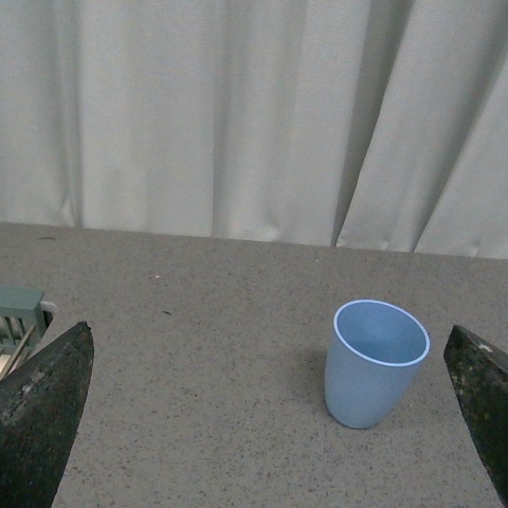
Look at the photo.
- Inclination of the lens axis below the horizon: 33 deg
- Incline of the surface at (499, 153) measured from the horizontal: 89 deg
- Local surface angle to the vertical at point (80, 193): 3 deg
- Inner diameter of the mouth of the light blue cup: 7.3 cm
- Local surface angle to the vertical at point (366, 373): 7 deg
